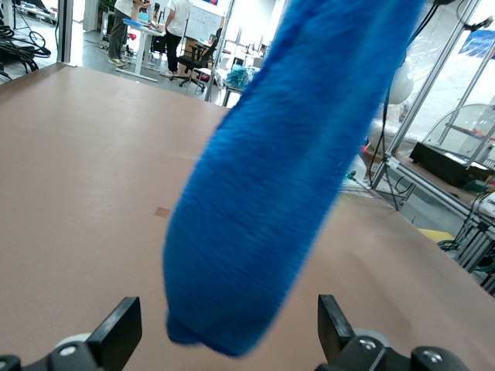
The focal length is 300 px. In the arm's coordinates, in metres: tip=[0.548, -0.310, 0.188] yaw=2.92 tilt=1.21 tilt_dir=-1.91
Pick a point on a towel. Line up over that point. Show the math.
Towel: at (271, 194)
Going straight down, the gripper lands at: (231, 302)
Gap right in the picture ≈ -0.002 m
Gap up in the picture ≈ -0.010 m (as if seen from straight overhead; perspective puts the point's pixel above the landing spot)
Picture right, in the arm's axes = (cos(yaw), sin(yaw)) = (cos(2.92), sin(2.92)) = (-0.976, 0.220)
Picture up, in the arm's axes = (-sin(yaw), cos(yaw)) = (-0.220, -0.976)
Move = gap right × picture right + gap up × picture up = -0.002 × (-0.976, 0.220) + (-0.010) × (-0.220, -0.976) = (0.004, 0.009) m
Goal = tip + move = (0.548, -0.310) + (0.004, 0.009) = (0.552, -0.301) m
Distance to move = √(0.004² + 0.009²) = 0.010 m
Lined up already (within 0.02 m)? 0.010 < 0.02, so yes
